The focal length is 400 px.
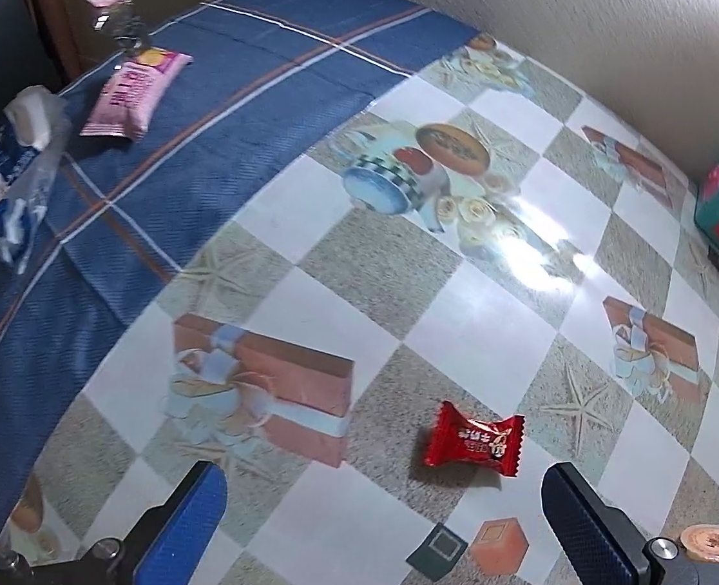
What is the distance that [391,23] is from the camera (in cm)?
32.6

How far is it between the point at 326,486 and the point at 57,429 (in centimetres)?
14.7

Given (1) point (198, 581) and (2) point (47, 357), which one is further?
(2) point (47, 357)

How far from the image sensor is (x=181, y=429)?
0.163m

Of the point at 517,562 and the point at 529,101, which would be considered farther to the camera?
the point at 529,101

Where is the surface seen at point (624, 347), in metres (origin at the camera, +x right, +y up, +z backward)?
(0.161, -0.028, -0.200)

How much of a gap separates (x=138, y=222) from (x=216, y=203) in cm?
5.0

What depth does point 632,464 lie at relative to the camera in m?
0.171

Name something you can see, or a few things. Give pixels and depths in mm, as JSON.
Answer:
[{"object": "red candy", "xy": [473, 443], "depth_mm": 158}]

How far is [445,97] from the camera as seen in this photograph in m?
0.275

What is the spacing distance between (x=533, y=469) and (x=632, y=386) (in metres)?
0.087

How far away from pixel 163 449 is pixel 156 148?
0.638ft

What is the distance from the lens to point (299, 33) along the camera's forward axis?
0.307 metres

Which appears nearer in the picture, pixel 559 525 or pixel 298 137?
pixel 559 525

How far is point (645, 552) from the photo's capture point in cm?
5.2

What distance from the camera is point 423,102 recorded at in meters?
0.269

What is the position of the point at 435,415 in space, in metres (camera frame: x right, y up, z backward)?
(0.035, -0.057, -0.176)

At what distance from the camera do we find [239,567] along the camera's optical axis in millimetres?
139
